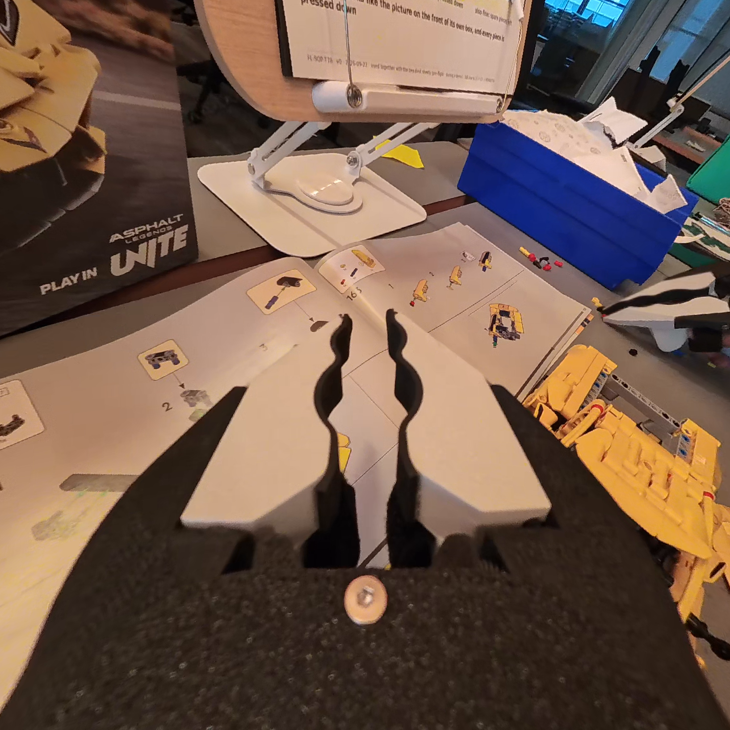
> What depth would a depth sensor at the camera report for the instruction booklet at pixel (233, 338) (cm)? Leave out the unit.
22.7
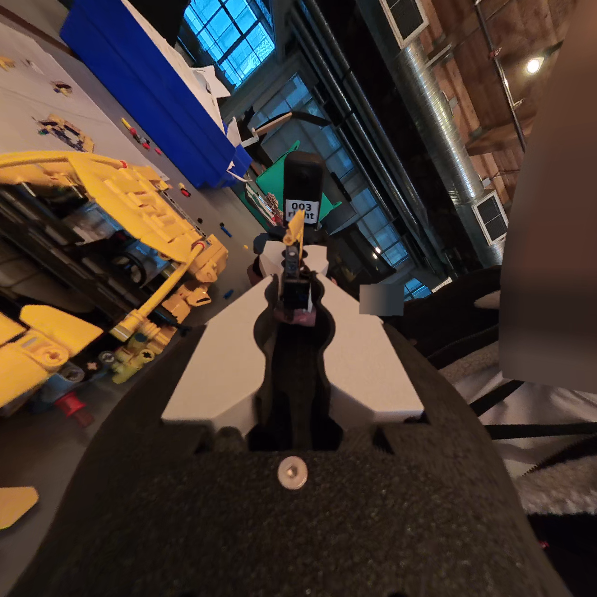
> What depth would a depth sensor at the camera report for the surface at (152, 72) (cm)? Leave out the unit.
38.1
